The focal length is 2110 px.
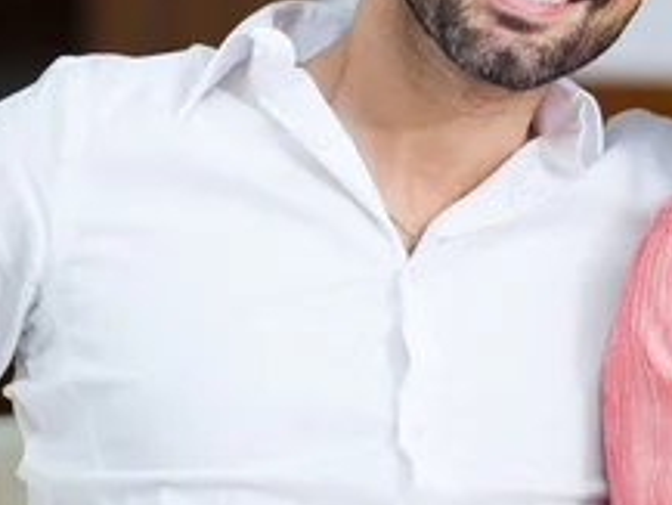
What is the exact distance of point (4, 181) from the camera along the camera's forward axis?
158 centimetres

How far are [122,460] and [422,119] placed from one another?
0.34 meters

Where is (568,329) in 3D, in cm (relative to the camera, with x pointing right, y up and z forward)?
(17, -6, 158)

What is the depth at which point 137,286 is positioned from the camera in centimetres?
158

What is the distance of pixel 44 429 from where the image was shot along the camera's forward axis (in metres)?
1.62

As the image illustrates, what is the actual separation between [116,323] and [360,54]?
29 centimetres

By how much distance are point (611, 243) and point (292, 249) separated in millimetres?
250

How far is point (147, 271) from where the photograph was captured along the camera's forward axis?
158cm

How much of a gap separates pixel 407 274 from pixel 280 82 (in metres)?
0.19

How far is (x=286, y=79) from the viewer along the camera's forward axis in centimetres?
163

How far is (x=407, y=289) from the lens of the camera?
1547mm

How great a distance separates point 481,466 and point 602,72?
2594mm

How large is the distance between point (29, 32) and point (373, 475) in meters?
5.57

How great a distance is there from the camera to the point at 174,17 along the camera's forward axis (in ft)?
14.1

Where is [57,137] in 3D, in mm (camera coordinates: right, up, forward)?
(-206, 86, 1595)

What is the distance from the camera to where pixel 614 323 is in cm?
155

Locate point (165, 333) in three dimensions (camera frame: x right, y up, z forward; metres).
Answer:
(-0.12, -0.06, 1.56)

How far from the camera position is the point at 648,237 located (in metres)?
1.56
